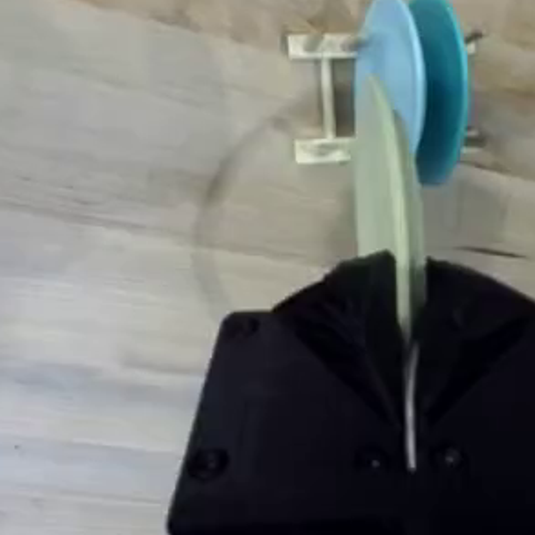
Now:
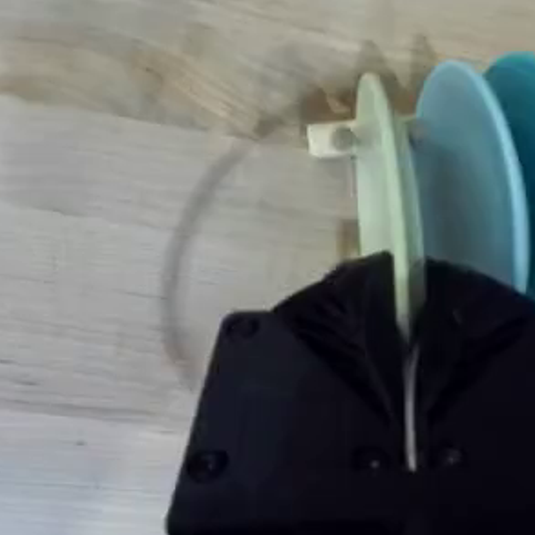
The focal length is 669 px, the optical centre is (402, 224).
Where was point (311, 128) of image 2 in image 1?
[289, 38]
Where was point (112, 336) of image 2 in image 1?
[146, 174]
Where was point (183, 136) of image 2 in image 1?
[202, 38]
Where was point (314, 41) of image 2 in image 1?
out of view
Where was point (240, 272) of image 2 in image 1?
[236, 136]
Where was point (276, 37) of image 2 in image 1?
out of view
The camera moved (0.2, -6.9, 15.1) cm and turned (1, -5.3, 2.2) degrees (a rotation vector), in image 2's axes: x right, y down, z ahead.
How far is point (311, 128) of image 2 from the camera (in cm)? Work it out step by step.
In image 1: (289, 38)
Lens distortion: small
Without the rotation = (289, 38) rotated by (-1, 5.3, -2.2) degrees = (346, 56)
Parallax in y = 56 − 128 = -72 px
Pixels from centre = 56 − 224 = -168 px
Depth = (focal length × move down − pixels from centre × move ahead) / parallax = (669 × (-6.9) − (-168) × 15.1) / (-72) = (-4616.1 − (-2536.8)) / (-72) = -2079.3 / (-72) = 28.9 cm
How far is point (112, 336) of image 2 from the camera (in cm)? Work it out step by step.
In image 1: (146, 174)
Lens distortion: small
Without the rotation = (146, 174) rotated by (-1, 5.3, -2.2) degrees = (213, 195)
Parallax in y = 195 − 336 = -141 px
Pixels from centre = 195 − 224 = -29 px
Depth = (focal length × move down − pixels from centre × move ahead) / parallax = (669 × (-6.9) − (-29) × 15.1) / (-141) = (-4616.1 − (-437.9)) / (-141) = -4178.2 / (-141) = 29.6 cm
